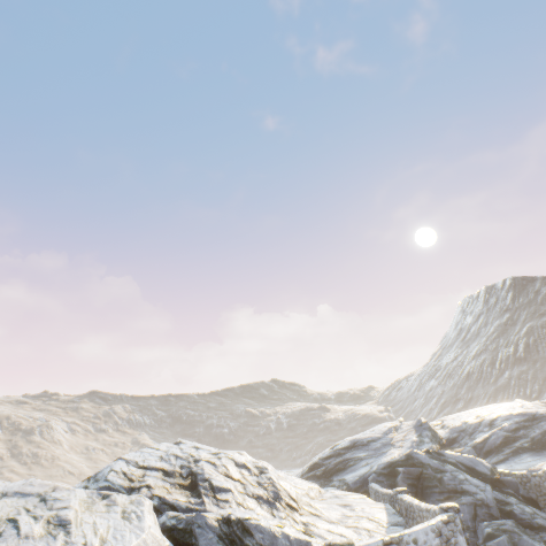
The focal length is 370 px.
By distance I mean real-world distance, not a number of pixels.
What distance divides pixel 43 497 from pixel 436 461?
22.0 meters

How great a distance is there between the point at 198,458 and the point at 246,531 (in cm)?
868

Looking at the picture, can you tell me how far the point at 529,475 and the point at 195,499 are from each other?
1968 cm

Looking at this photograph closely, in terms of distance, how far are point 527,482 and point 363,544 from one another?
17566mm

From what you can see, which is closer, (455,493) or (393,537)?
(393,537)

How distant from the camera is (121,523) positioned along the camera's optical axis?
38.5ft

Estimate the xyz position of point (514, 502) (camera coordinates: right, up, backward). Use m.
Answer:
(13.39, -12.82, -22.54)

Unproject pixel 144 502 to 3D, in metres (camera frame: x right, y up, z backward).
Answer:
(-4.55, -7.98, -13.29)

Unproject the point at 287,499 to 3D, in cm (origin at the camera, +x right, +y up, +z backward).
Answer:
(62, -1107, -1912)

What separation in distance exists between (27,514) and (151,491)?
5.97 meters

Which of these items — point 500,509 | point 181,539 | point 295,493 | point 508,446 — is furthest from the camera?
point 508,446

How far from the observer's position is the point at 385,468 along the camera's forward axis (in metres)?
26.3

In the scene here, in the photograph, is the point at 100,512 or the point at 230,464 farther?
the point at 230,464

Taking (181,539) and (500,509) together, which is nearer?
(181,539)

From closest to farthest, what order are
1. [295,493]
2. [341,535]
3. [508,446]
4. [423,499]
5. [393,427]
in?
1. [341,535]
2. [295,493]
3. [423,499]
4. [508,446]
5. [393,427]

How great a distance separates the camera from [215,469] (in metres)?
20.0

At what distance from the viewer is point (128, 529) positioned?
11.5m

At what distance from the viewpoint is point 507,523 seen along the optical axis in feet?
68.4

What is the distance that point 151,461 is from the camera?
20055 millimetres

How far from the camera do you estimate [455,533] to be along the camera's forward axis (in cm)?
1438

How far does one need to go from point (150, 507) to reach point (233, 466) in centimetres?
836

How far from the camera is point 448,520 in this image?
14.5m

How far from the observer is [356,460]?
3150 centimetres
